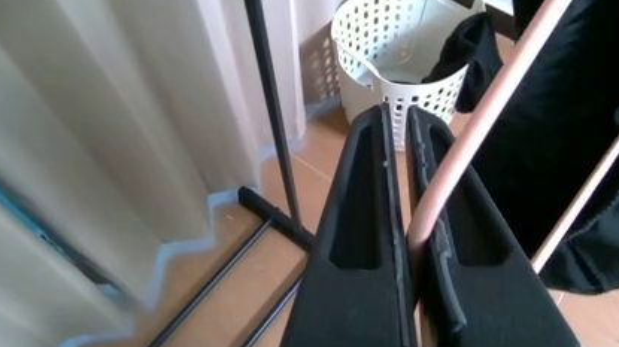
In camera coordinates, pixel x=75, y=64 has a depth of 79.3 centimetres.
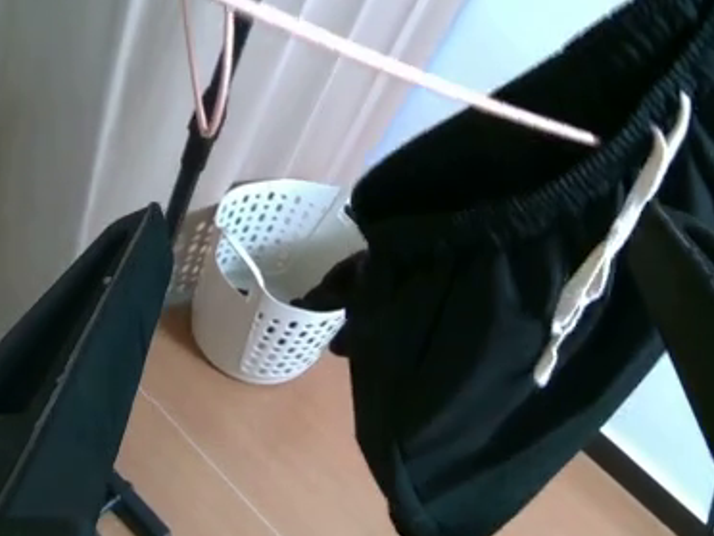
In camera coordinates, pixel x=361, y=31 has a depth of 121.1 centimetres.
